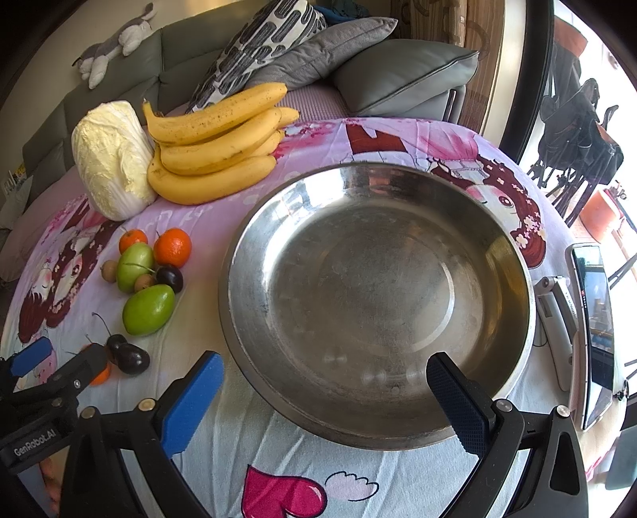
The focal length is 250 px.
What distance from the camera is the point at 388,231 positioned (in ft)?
0.707

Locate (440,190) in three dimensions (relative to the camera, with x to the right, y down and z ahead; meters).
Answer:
(0.114, -0.088, 0.207)

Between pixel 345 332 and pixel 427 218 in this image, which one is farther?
pixel 427 218

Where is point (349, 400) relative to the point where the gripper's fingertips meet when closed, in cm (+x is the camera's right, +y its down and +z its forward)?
(1.6, 3.9, 1.2)

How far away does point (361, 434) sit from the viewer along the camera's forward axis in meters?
0.105

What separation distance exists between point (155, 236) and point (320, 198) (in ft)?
0.641

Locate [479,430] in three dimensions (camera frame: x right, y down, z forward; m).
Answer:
(0.051, 0.049, 0.057)

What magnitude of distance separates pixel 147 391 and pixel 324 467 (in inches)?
5.69

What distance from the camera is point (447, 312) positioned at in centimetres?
17.0

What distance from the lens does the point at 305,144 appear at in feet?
1.045

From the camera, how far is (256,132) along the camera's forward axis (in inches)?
9.52

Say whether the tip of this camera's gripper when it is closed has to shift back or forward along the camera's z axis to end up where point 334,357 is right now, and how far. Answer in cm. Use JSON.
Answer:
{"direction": "forward", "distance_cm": 2.9}

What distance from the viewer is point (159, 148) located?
23.4cm

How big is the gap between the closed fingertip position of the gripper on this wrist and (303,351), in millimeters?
37

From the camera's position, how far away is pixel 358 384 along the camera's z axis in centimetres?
14.8

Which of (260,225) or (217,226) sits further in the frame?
(217,226)

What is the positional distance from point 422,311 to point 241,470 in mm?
169

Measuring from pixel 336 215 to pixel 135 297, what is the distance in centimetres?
19.8

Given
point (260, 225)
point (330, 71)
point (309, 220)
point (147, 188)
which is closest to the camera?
point (260, 225)

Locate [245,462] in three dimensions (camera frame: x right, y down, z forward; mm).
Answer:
(-48, 113, 116)

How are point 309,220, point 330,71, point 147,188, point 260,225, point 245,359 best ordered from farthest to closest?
point 330,71, point 147,188, point 309,220, point 260,225, point 245,359

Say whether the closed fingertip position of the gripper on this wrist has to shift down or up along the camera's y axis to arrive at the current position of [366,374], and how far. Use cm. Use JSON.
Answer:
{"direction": "down", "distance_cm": 2.5}

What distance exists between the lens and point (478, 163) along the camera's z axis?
0.273 m

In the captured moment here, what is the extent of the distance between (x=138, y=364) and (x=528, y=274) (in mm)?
317

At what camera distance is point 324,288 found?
187 millimetres

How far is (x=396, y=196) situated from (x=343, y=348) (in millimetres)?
158

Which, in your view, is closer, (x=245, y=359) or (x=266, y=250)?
(x=245, y=359)
